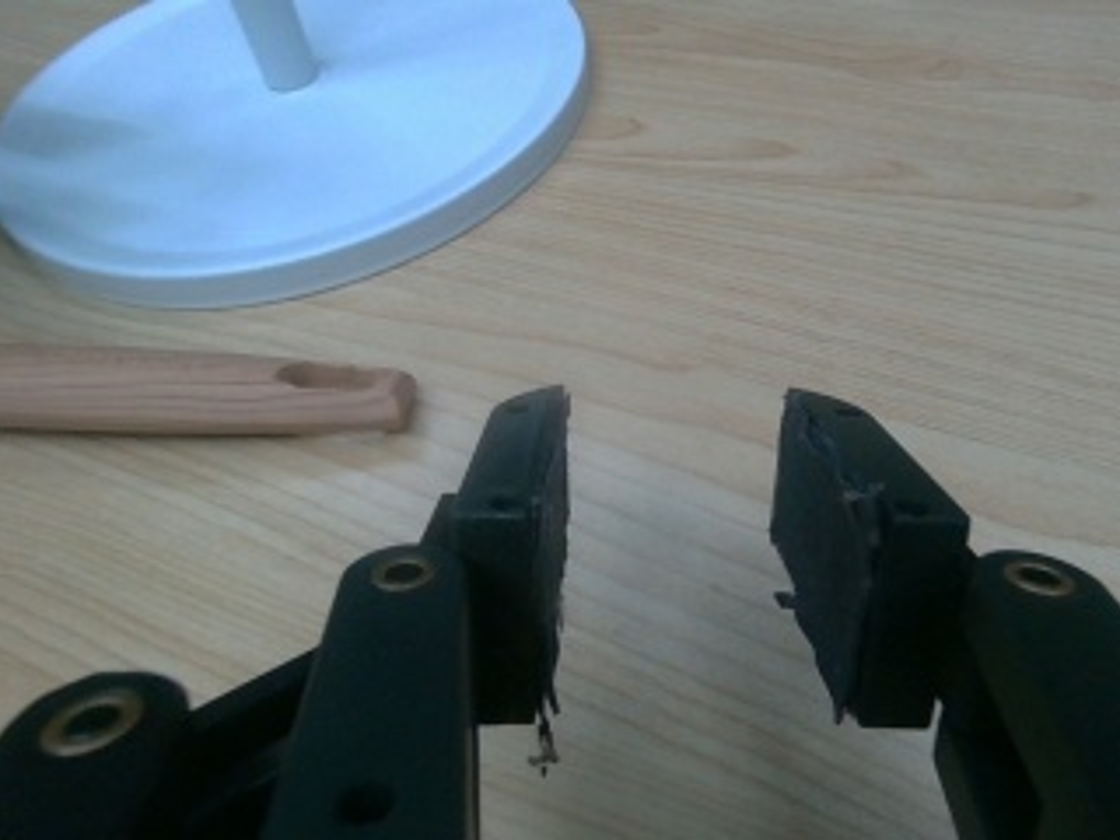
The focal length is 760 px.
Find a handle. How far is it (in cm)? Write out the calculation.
Pixel: (145, 390)
Edges: (134, 431), (137, 347)
Apparent size = √((137 - 134)² + (431 - 347)²) = 84 px
Real size ≈ 2.0 cm
Distance = focal length × real size / apparent size = 760 × 2.0 / 84 = 18.1 cm
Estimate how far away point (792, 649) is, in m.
0.146
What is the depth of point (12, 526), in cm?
17.8
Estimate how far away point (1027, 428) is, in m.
0.170
